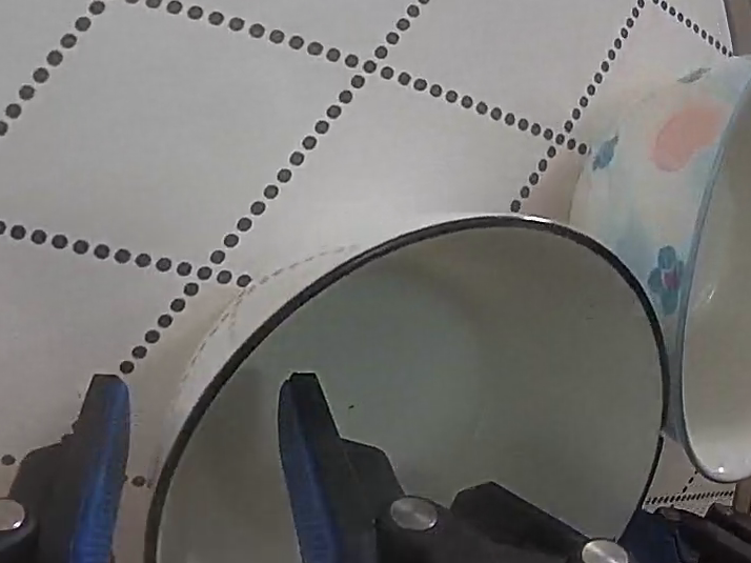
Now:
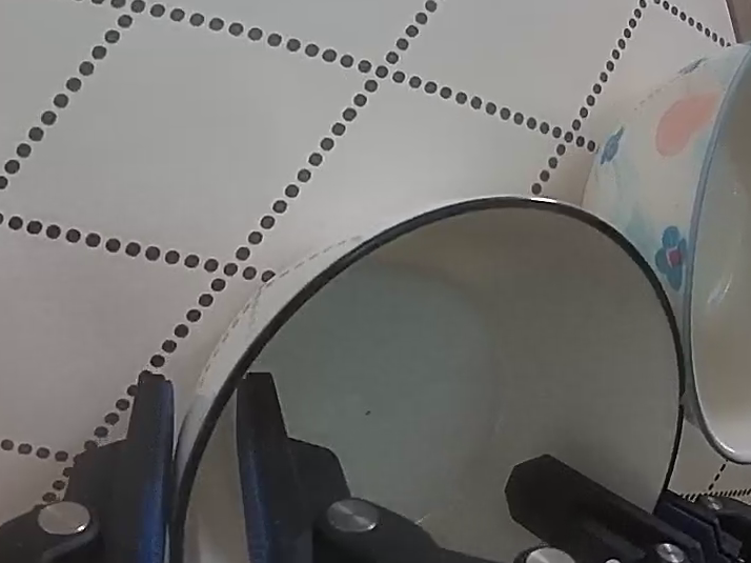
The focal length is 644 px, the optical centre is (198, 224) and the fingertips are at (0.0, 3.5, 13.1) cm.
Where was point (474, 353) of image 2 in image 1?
[456, 364]
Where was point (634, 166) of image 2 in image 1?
[628, 176]
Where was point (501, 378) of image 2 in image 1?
[482, 390]
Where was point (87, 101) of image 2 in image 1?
[55, 93]
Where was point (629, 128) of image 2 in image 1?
[624, 135]
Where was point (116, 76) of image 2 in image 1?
[86, 66]
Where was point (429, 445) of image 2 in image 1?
[407, 456]
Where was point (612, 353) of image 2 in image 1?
[598, 375]
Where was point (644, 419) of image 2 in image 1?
[629, 442]
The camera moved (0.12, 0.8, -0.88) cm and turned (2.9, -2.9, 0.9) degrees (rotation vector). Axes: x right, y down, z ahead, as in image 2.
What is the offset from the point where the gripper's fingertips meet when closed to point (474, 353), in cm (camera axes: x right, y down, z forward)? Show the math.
Same point in image 1: (456, 364)
Lens distortion: large, but it has little effect on this depth
Corrected for the turn = (456, 364) rotated by (-2.9, 2.9, -0.9) degrees = (501, 398)
Parallax in y = 398 − 353 = 45 px
Pixels from centre = 398 − 224 = 174 px
Depth = (focal length × move down − pixels from centre × move ahead) / parallax = (644 × 0.8 − 174 × (-0.88)) / 45 = (515.2 − (-153.12)) / 45 = 668.32 / 45 = 14.9 cm
Right of the camera ≈ 6.9 cm
Down from the camera ≈ 3.2 cm
Offset = (right, down, depth) − fingertips = (6.9, 3.2, 14.9) − (0.0, 3.5, 13.1) = (6.9, -0.3, 1.8) cm
Between the fingers? no
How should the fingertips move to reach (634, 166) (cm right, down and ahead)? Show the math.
Same point in image 1: (628, 176)
Lens distortion: too large to triangulate
Depth ≈ 13.3 cm
Right of the camera ≈ 10.8 cm
Down from the camera ≈ -1.4 cm
Offset = (right, down, depth) − fingertips = (10.8, -1.4, 13.3) − (0.0, 3.5, 13.1) = (10.8, -4.9, 0.2) cm
Between the fingers? no
